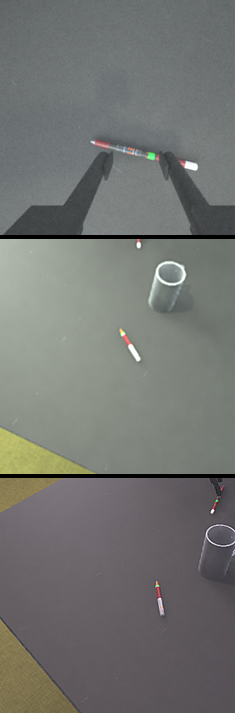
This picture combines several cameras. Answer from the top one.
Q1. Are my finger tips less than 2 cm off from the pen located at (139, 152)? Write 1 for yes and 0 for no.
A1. 0

